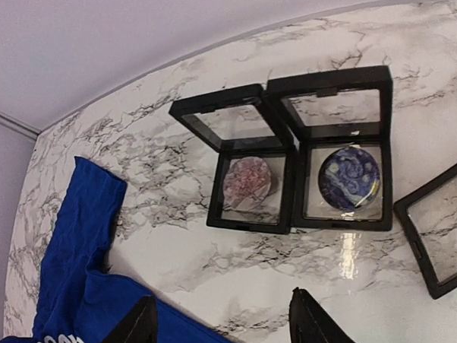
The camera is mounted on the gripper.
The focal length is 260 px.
Q: Should a person facing the camera turn left to look at the blue swirled brooch @ <348, 177>?
A: yes
Q: A list of the two items meant to run from right to left was accidentally written left to right. Which item heads that mistaken list, the blue swirled brooch @ <348, 177> or the pink brooch @ <249, 180>?
A: the pink brooch
